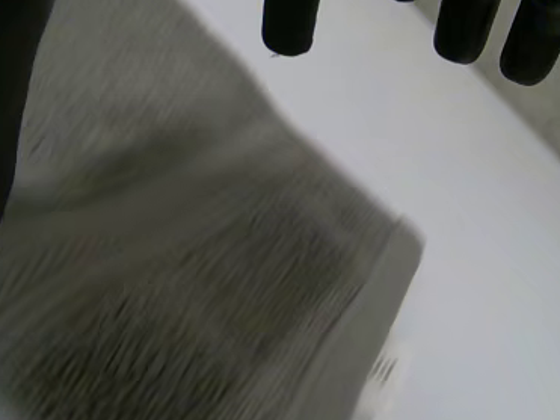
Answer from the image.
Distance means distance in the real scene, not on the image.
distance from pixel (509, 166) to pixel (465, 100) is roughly 7.8 centimetres
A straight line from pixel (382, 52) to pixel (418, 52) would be 5.3 centimetres long.
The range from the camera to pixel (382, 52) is 53.2 centimetres.
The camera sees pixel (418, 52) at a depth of 56.6 centimetres.
